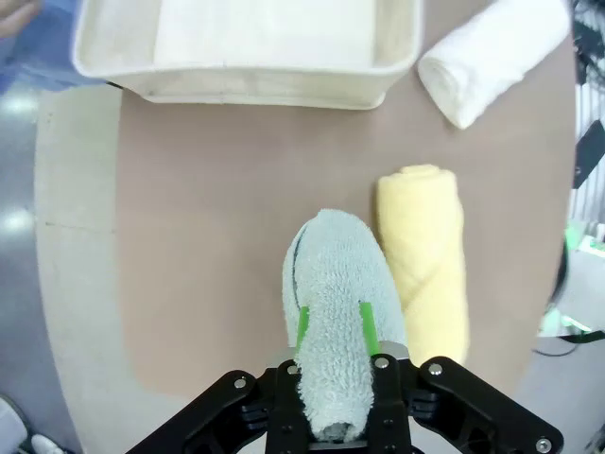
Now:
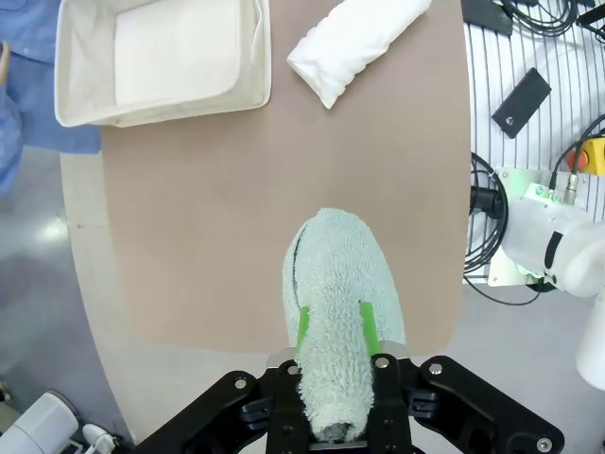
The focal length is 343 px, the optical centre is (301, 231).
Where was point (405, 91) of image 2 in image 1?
[524, 125]
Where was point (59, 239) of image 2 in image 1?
[22, 234]
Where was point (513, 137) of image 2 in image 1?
[579, 187]
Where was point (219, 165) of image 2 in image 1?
[299, 176]
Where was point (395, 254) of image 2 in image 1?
[488, 308]
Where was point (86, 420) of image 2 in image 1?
[36, 430]
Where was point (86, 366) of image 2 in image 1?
[40, 375]
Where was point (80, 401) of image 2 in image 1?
[31, 410]
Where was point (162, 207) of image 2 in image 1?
[201, 223]
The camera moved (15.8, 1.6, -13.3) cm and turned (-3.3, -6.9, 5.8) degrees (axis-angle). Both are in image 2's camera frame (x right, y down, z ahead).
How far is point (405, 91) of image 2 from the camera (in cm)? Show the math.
Same point in image 1: (524, 125)
Lens distortion: too large to triangulate
Depth by eye ≈ 44.0 cm
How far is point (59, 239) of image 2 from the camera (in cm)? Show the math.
Same point in image 1: (22, 234)
Lens distortion: too large to triangulate
Depth by eye ≈ 163.4 cm
